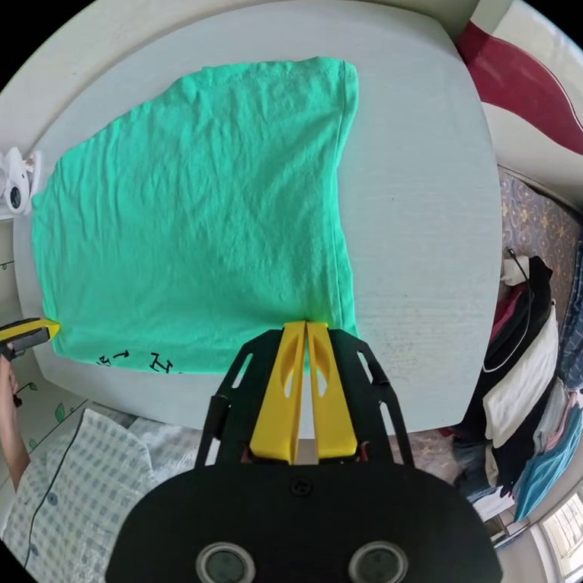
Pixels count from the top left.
Depth reading at the green shirt located at (203, 222) in meters? Digits only. Answer: 0.207
Please determine how far apart the green shirt located at (203, 222) and pixel (241, 419) are. Measure in meters. Digits only. Answer: 0.197
Quick one: depth of pixel (289, 299) in meters? Digits only. Answer: 0.213
Which has the larger distance to the camera, pixel (302, 315) or pixel (421, 424)? Answer: pixel (421, 424)
What's the camera's distance to pixel (225, 262) in meters? Digits only. Answer: 0.213
From where the camera stands, is pixel (241, 419) or pixel (451, 250) closer? Answer: pixel (241, 419)
